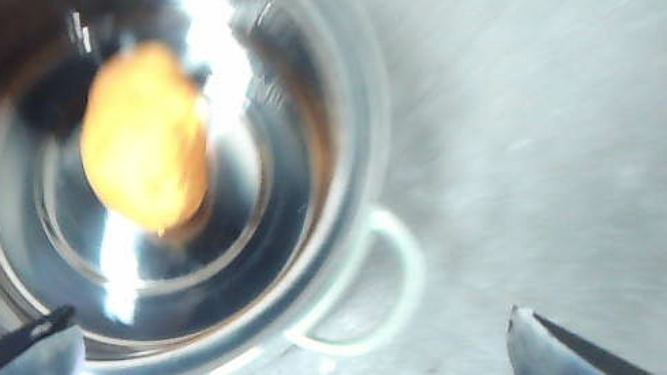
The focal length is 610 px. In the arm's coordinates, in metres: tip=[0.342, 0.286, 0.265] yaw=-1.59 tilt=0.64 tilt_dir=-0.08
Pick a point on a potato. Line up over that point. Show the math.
Potato: pixel (146, 138)
Where the gripper would land: (280, 345)
Offset right in the image: about -0.066 m
Offset up in the image: about 0.098 m
Image right, in the arm's axes = (cos(yaw), sin(yaw)) = (cos(-1.59), sin(-1.59)) = (-0.019, -1.000)
Image up, in the arm's axes = (-sin(yaw), cos(yaw)) = (1.000, -0.019)
Move = offset right * image right + offset up * image up = -0.066 * (-0.019, -1.000) + 0.098 * (1.000, -0.019) = (0.099, 0.064) m
New position = tip + move = (0.342, 0.286) + (0.099, 0.064) = (0.441, 0.350) m
Distance to move = sqrt(0.099^2 + 0.064^2) = 0.118 m
Already lined up (within 0.02 m)? 0.118 >= 0.02, so no
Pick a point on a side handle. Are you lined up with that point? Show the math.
Side handle: pixel (385, 288)
Where the gripper would land: (280, 345)
Offset right in the image: about 0.070 m
Offset up in the image: about 0.041 m
Image right, in the arm's axes = (cos(yaw), sin(yaw)) = (cos(-1.59), sin(-1.59)) = (-0.019, -1.000)
Image up, in the arm's axes = (-sin(yaw), cos(yaw)) = (1.000, -0.019)
Move = offset right * image right + offset up * image up = 0.070 * (-0.019, -1.000) + 0.041 * (1.000, -0.019) = (0.040, -0.071) m
New position = tip + move = (0.342, 0.286) + (0.040, -0.071) = (0.382, 0.215) m
Distance to move = sqrt(0.040^2 + (-0.071)^2) = 0.081 m
Lined up (within 0.02 m)? 0.081 >= 0.02, so no
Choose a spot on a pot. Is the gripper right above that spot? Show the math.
Pot: pixel (358, 82)
Where the gripper would land: (280, 345)
Offset right in the image: about 0.033 m
Offset up in the image: about 0.118 m
Image right, in the arm's axes = (cos(yaw), sin(yaw)) = (cos(-1.59), sin(-1.59)) = (-0.019, -1.000)
Image up, in the arm's axes = (-sin(yaw), cos(yaw)) = (1.000, -0.019)
Move = offset right * image right + offset up * image up = 0.033 * (-0.019, -1.000) + 0.118 * (1.000, -0.019) = (0.117, -0.035) m
New position = tip + move = (0.342, 0.286) + (0.117, -0.035) = (0.459, 0.251) m
Distance to move = sqrt(0.117^2 + (-0.035)^2) = 0.122 m
Lined up (within 0.02 m)? 0.122 >= 0.02, so no
